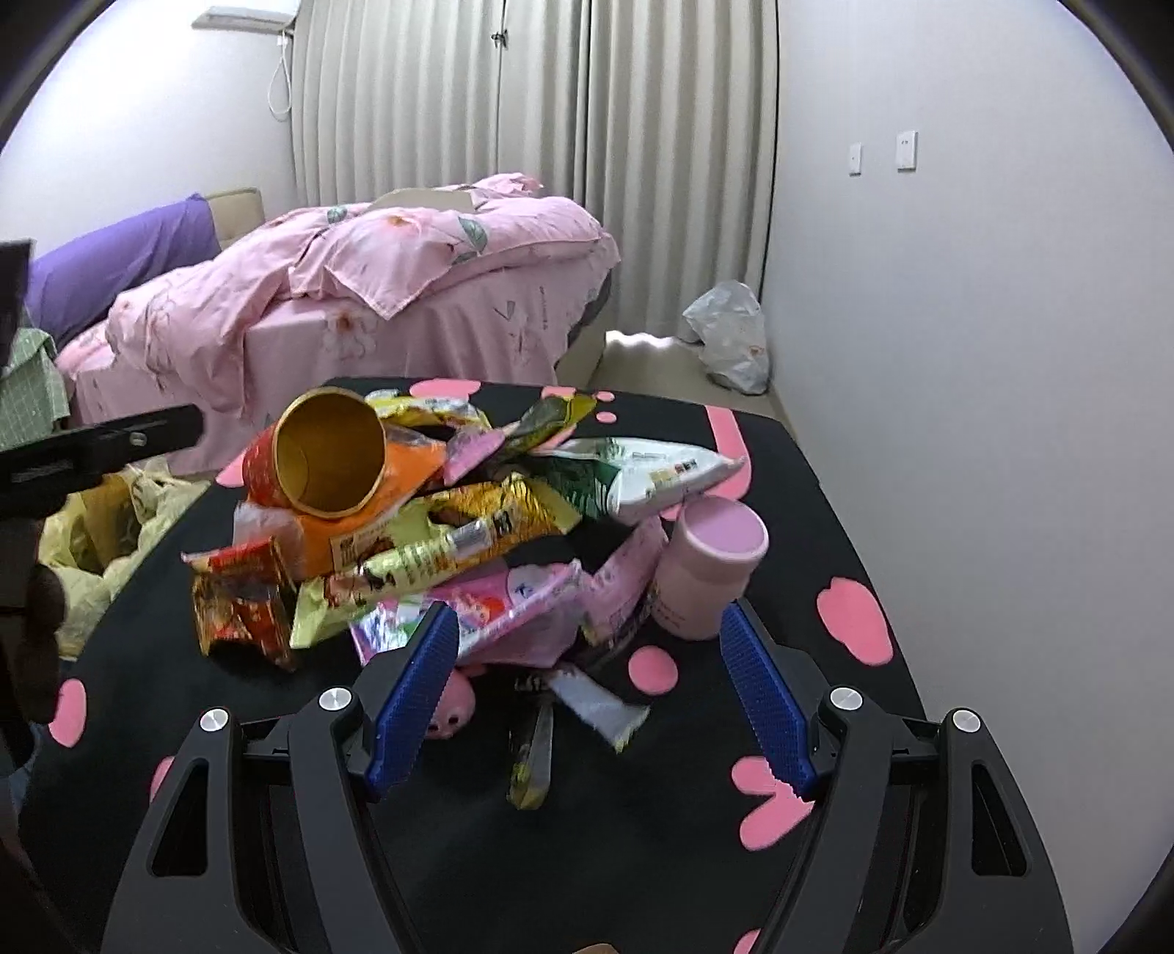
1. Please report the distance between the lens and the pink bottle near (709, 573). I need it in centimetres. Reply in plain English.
The depth of the pink bottle near (709, 573) is 21.3 cm.
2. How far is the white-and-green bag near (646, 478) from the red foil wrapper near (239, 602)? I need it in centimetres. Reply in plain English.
The distance of the white-and-green bag near (646, 478) from the red foil wrapper near (239, 602) is about 22.3 cm.
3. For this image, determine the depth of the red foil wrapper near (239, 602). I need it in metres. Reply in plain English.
The camera is separated from the red foil wrapper near (239, 602) by 0.181 m.
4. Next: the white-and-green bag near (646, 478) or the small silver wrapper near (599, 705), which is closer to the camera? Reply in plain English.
The nearer to the camera, of the white-and-green bag near (646, 478) and the small silver wrapper near (599, 705), is the small silver wrapper.
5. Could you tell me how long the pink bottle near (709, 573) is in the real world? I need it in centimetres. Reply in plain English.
The estimate for the length of the pink bottle near (709, 573) is 8.1 cm.
